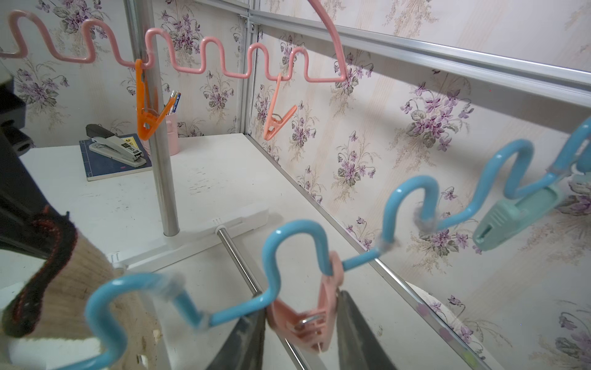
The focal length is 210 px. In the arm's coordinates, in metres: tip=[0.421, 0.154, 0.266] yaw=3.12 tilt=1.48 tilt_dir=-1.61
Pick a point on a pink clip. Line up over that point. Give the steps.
Pink clip: pixel (307, 320)
Where the gripper would land: (292, 318)
Offset right in the image ≈ 0.008 m
Offset up in the image ≈ 0.001 m
Image right, in the arm's axes = (cos(yaw), sin(yaw)) = (cos(3.12), sin(3.12)) = (-1.000, 0.022)
Image up, in the arm's axes = (-sin(yaw), cos(yaw)) = (-0.022, -1.000)
Move = offset right * image right + offset up * image up = 0.008 * (-1.000, 0.022) + 0.001 * (-0.022, -1.000) = (-0.008, -0.001) m
New position = tip + move = (0.421, 0.154) + (-0.008, -0.001) = (0.413, 0.153) m
Distance to move = sqrt((-0.008)^2 + (-0.001)^2) = 0.008 m
Lined up to begin with (within 0.02 m)? 0.008 < 0.02, so yes
